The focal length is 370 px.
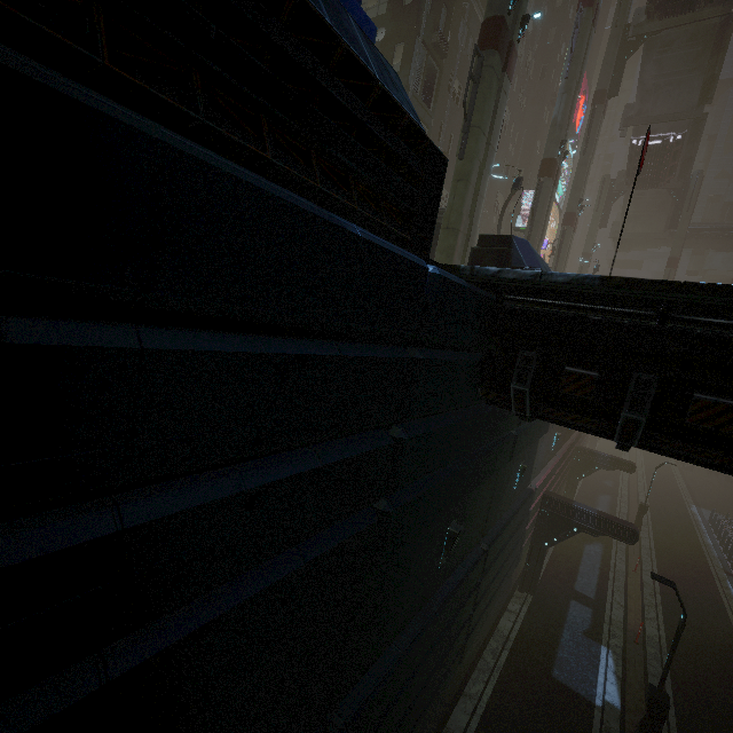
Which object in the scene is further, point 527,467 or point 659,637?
point 659,637

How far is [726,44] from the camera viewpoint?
1027 inches

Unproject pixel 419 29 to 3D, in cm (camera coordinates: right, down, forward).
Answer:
(252, -1595, 1733)

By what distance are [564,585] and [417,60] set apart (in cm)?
2646

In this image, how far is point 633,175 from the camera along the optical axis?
35.0m

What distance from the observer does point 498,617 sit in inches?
603

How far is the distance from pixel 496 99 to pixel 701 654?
24.1 m

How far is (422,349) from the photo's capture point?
425cm

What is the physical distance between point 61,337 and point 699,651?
79.2 ft

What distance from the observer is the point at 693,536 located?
26672 mm

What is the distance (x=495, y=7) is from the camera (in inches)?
500

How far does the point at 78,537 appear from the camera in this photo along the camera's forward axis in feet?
5.74

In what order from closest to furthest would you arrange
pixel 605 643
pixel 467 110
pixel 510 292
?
1. pixel 510 292
2. pixel 467 110
3. pixel 605 643

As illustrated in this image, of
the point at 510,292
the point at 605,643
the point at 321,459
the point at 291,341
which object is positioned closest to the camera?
the point at 291,341

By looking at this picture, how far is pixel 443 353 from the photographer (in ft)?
15.5

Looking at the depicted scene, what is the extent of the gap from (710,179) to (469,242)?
56721 millimetres

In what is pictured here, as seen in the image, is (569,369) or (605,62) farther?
(605,62)

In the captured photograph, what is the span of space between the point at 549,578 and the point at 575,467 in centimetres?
1031

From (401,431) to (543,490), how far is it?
1553 cm

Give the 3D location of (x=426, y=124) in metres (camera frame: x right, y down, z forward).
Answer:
(3.20, -12.90, 19.52)

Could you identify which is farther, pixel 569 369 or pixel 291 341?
pixel 569 369

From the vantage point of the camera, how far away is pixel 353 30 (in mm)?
3377

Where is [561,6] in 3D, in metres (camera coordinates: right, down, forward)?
(17.22, -31.76, 32.31)
